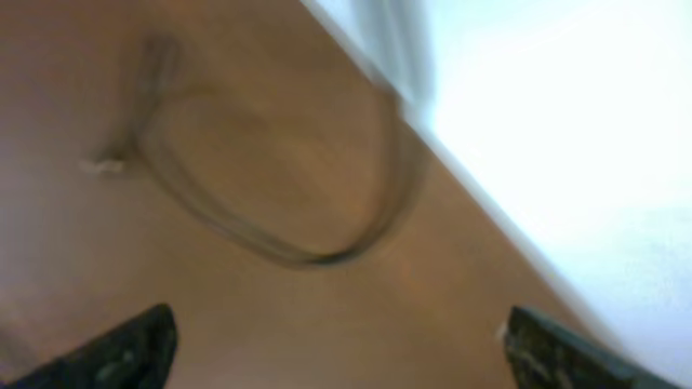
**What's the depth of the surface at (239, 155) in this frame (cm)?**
36 cm

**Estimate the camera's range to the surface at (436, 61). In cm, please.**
35 cm

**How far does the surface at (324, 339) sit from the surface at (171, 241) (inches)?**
7 in

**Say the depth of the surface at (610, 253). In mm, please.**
335 mm

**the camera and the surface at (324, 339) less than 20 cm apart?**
nope

